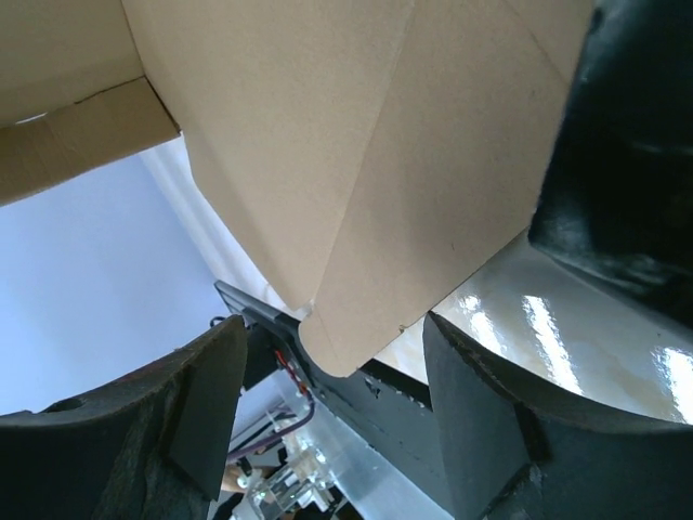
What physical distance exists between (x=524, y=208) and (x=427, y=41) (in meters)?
0.05

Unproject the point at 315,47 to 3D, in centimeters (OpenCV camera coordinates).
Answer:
(-1.0, -7.2, 14.0)

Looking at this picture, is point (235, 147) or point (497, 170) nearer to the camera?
point (497, 170)

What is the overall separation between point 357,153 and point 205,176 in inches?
9.36

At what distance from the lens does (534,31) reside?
0.08 meters

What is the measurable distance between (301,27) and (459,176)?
0.247ft

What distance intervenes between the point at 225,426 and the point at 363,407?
0.837 ft

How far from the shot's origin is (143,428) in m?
0.07

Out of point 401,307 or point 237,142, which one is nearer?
point 401,307

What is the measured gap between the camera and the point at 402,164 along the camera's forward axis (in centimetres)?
13.7

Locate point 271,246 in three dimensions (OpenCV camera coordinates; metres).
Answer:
(-0.056, -0.013, 0.317)

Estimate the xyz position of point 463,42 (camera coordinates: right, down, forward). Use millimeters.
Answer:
(26, -49, 93)

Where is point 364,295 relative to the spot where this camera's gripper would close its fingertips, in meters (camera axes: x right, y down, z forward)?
(0.013, -0.004, 0.074)

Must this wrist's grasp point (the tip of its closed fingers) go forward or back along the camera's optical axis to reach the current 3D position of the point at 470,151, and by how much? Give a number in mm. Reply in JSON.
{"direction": "back", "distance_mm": 41}

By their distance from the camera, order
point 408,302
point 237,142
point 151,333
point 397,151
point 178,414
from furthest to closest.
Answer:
point 151,333, point 237,142, point 408,302, point 397,151, point 178,414

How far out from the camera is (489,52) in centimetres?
8.9

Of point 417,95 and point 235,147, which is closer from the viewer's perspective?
point 417,95

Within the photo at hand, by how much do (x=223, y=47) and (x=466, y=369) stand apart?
7.17 inches

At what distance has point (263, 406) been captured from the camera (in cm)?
87.2

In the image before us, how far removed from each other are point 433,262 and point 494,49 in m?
0.08

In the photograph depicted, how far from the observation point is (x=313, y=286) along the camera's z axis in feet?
0.97

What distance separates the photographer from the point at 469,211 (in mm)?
122

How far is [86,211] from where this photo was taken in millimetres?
702

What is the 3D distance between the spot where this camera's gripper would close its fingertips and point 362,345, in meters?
0.12

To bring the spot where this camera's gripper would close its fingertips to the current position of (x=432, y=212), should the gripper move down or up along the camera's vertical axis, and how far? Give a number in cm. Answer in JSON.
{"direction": "up", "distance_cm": 3.7}

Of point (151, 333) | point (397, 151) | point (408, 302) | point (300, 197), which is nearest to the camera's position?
point (397, 151)

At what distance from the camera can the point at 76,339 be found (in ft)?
2.34
